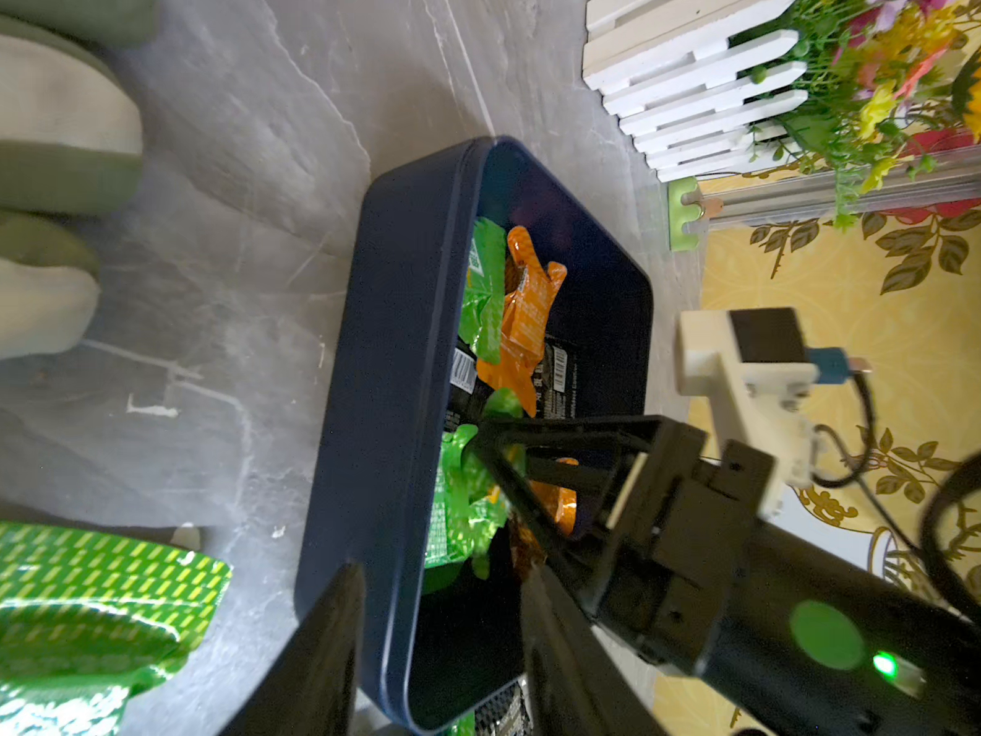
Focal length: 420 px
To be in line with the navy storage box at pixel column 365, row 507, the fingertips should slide 2cm left.
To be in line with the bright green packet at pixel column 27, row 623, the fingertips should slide 10cm left.
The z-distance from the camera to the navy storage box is 14cm.
